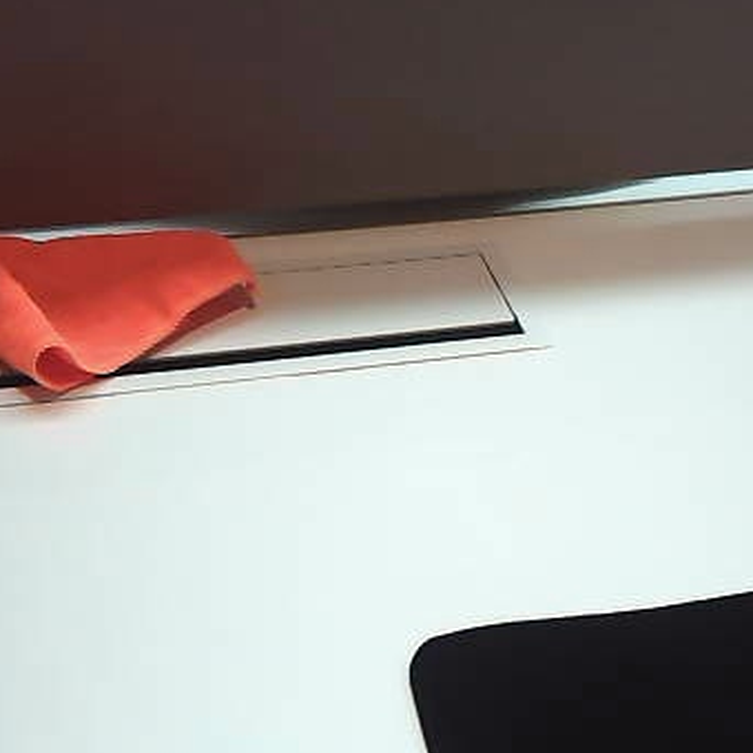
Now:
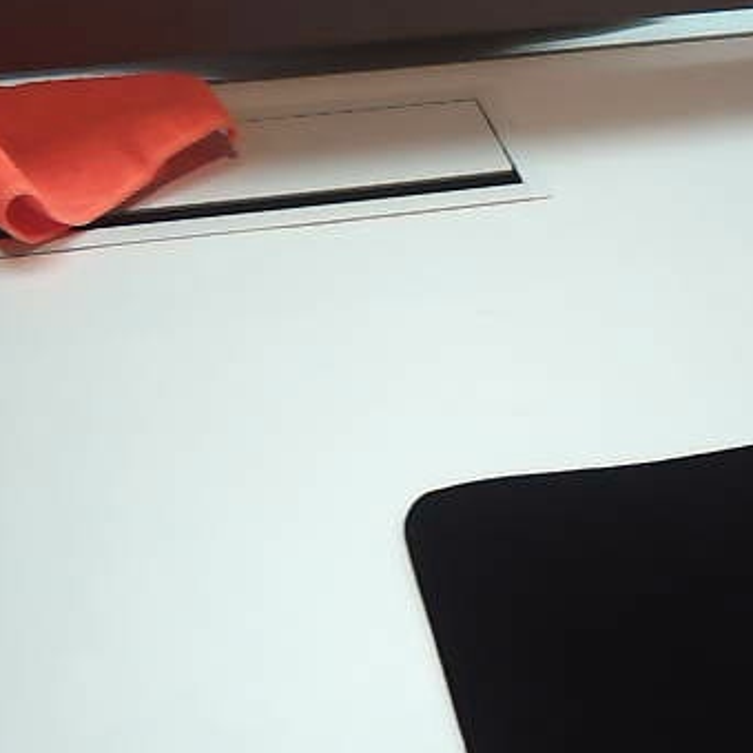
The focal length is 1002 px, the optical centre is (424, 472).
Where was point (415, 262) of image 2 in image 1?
[422, 409]
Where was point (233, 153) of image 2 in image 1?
[251, 304]
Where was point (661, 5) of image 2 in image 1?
[649, 168]
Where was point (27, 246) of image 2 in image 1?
[53, 393]
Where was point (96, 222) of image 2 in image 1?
[119, 370]
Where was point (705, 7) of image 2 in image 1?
[694, 170]
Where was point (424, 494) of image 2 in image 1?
[429, 639]
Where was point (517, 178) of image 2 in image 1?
[518, 328]
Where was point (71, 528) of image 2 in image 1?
[87, 672]
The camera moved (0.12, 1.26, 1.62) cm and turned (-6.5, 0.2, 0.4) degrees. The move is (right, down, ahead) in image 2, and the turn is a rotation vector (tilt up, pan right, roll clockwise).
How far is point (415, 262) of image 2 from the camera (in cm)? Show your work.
In image 1: (422, 409)
Lens distortion: small
Corrected for the turn = (422, 409) rotated by (6.5, -0.2, -0.4) degrees = (418, 294)
Shift in y = 294 - 262 = 32 px
Pixels from centre = 294 - 472 = -178 px
Depth = (focal length * move down - pixels from centre * move ahead) / shift = (1002 * 1.26 - (-178) * 1.62) / 32 = (1262.52 - (-288.36)) / 32 = 1550.88 / 32 = 48.5 cm
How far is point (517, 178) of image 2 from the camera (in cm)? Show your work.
In image 1: (518, 328)
Lens distortion: small
Corrected for the turn = (518, 328) rotated by (6.5, -0.2, -0.4) degrees = (515, 209)
Shift in y = 209 - 178 = 31 px
Pixels from centre = 209 - 472 = -263 px
Depth = (focal length * move down - pixels from centre * move ahead) / shift = (1002 * 1.26 - (-263) * 1.62) / 31 = (1262.52 - (-426.06)) / 31 = 1688.58 / 31 = 54.5 cm
